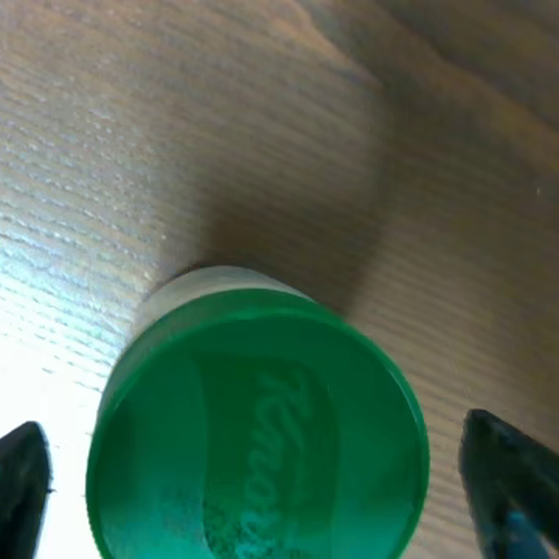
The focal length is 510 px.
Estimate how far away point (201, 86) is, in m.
0.166
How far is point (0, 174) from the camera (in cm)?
15.9
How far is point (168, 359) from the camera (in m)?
0.089
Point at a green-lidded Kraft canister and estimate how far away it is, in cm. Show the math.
Position in the image: (258, 460)
Edge pixels: (98, 413), (420, 413)
Size in the image = 420 - 98 = 322 px
True size ~ 6.0 cm
Depth = focal length * true size / size in the image = 510 * 6.0 / 322 = 9.5 cm
